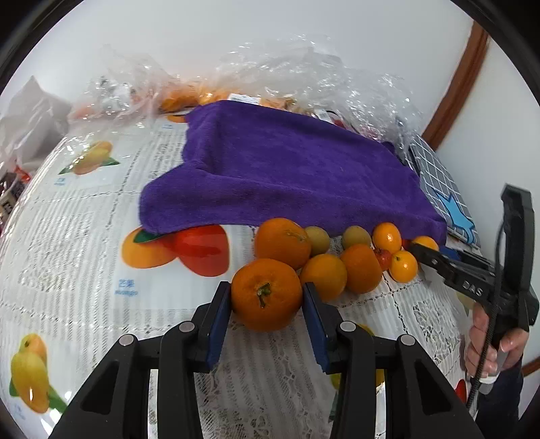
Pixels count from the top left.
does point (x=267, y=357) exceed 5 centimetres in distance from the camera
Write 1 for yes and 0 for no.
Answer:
1
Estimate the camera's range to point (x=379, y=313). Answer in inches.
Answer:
5.9 inches
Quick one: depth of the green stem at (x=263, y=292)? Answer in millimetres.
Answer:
101 millimetres
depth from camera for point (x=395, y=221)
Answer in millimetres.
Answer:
194 millimetres
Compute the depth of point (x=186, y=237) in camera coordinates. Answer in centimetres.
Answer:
14.8 centimetres
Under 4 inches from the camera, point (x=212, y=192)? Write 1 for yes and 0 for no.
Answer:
0
